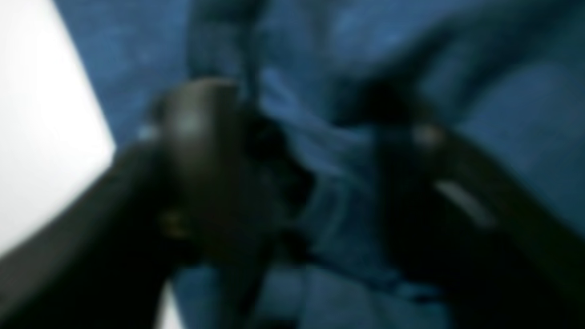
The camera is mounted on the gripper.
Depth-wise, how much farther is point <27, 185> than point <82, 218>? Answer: Approximately 63 mm
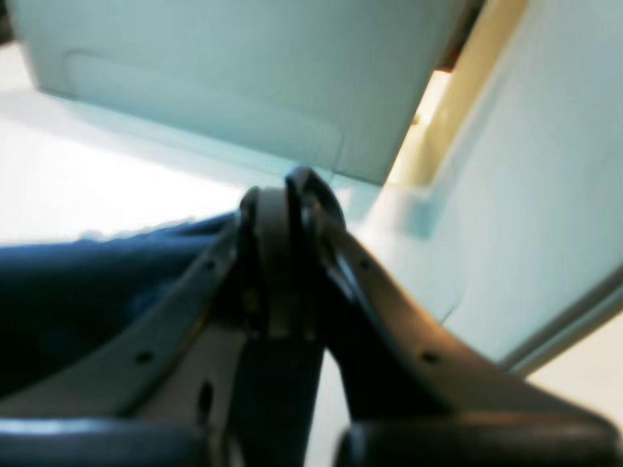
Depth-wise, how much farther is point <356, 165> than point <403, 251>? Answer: Approximately 92 mm
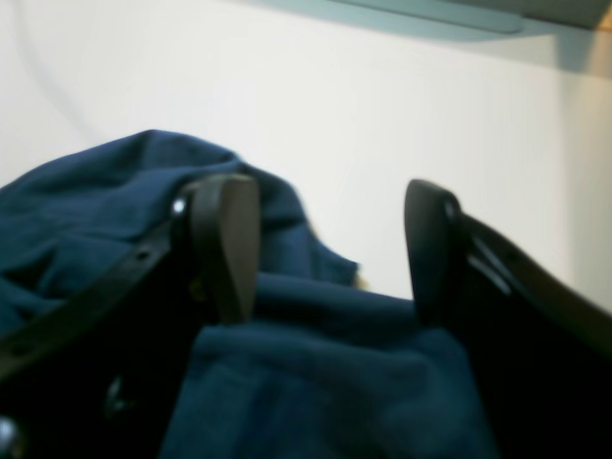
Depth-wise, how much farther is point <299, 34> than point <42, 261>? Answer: Approximately 195 mm
